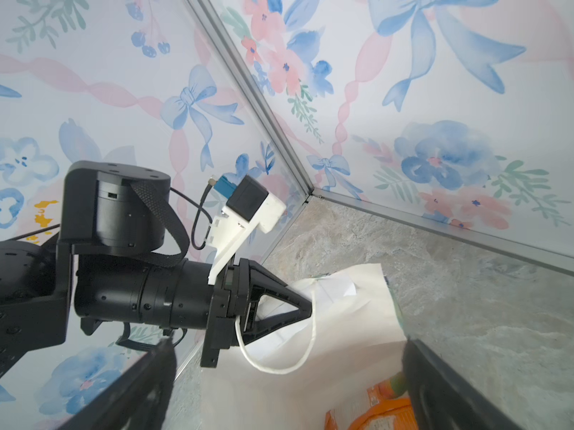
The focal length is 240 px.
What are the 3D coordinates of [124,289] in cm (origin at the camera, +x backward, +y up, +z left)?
(-20.1, -5.8, 13.3)

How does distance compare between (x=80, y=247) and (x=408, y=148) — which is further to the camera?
(x=408, y=148)

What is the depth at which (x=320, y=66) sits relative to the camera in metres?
0.428

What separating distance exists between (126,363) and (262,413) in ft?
1.506

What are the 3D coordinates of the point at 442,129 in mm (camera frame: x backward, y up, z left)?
(-363, 122, -236)

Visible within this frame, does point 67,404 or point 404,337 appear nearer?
point 404,337

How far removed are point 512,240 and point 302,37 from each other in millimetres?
493

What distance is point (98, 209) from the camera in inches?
7.12

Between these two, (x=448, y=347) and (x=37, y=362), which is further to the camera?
(x=37, y=362)

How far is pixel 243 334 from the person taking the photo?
22.5 centimetres

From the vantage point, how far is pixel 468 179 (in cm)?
39.4

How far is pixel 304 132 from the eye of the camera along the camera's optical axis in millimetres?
603

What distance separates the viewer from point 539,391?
0.296 metres

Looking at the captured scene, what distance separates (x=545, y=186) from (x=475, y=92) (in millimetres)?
160

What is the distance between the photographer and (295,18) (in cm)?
39.3

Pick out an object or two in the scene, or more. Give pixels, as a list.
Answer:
- orange packet (378, 413)

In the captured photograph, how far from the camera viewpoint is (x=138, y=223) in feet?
0.631

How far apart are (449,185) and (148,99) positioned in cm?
59.0
